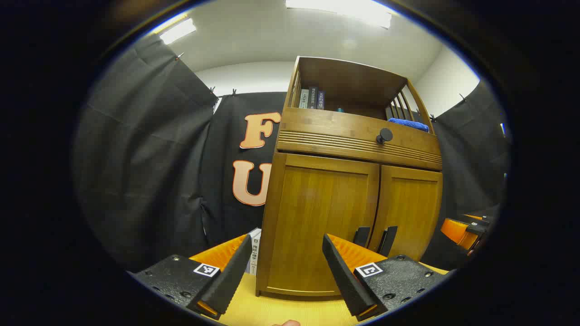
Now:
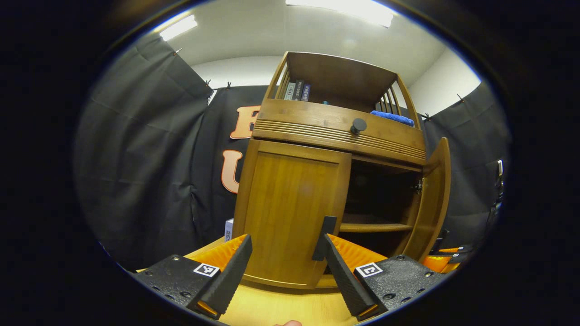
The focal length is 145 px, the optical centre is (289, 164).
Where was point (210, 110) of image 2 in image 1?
[217, 118]
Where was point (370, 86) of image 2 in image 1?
[382, 91]
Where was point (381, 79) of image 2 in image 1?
[392, 84]
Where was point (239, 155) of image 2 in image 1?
[251, 165]
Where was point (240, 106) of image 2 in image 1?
[248, 114]
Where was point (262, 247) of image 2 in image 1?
[292, 263]
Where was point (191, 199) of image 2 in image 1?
[201, 211]
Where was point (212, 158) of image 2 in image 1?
[221, 169]
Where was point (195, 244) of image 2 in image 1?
hidden
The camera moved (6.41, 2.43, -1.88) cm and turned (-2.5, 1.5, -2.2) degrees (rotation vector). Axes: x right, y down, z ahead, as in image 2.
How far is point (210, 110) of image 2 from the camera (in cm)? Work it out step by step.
Match in image 1: (217, 118)
Lens distortion: too large to triangulate
Estimated depth ≈ 103.0 cm
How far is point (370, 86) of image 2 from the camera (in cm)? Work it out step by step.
Match in image 1: (382, 91)
Lens distortion: too large to triangulate
Estimated depth ≈ 61.3 cm
